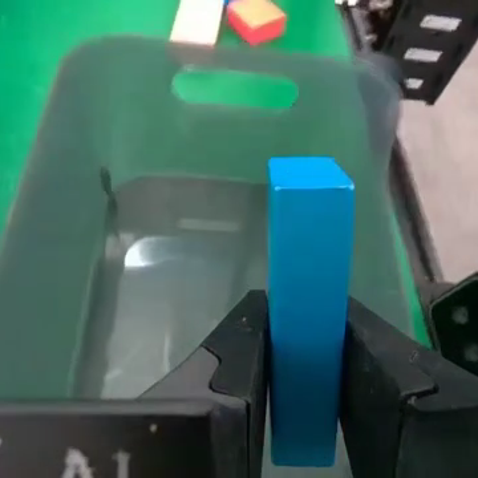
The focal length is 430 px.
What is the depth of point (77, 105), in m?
0.172
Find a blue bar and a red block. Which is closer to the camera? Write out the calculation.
Blue bar: at (310, 218), depth ≈ 7.5 cm
Red block: at (259, 25), depth ≈ 30.1 cm
Depths: 7.5 < 30.1
Closer to the camera: blue bar
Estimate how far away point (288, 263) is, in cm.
7.7
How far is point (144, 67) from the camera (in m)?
0.185
